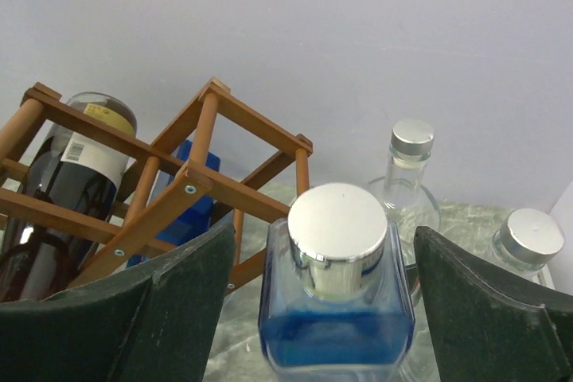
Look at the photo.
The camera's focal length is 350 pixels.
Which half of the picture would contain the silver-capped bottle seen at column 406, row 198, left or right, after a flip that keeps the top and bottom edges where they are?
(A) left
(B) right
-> (A) left
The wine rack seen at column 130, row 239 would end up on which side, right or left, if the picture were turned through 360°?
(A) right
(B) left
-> (B) left
